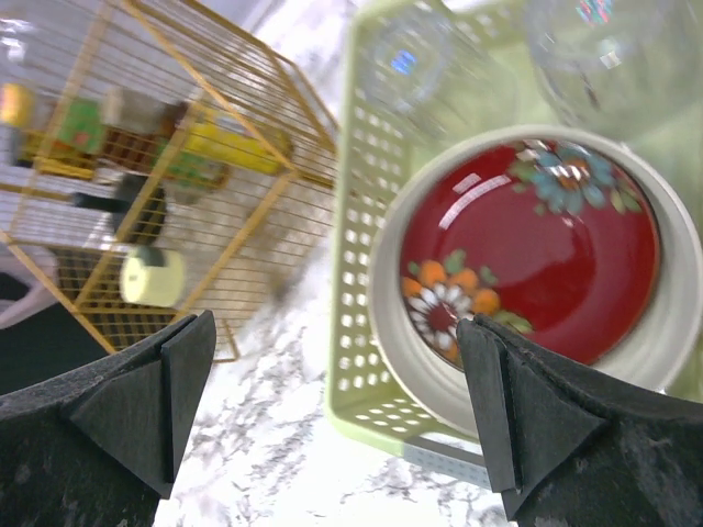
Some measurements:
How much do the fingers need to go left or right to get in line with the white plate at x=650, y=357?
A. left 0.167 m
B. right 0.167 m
B
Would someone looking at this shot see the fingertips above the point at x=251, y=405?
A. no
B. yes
B
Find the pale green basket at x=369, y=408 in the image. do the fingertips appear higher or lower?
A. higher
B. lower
A
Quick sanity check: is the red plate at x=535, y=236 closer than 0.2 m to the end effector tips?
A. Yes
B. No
A
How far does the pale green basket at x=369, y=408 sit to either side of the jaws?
right 0.016 m
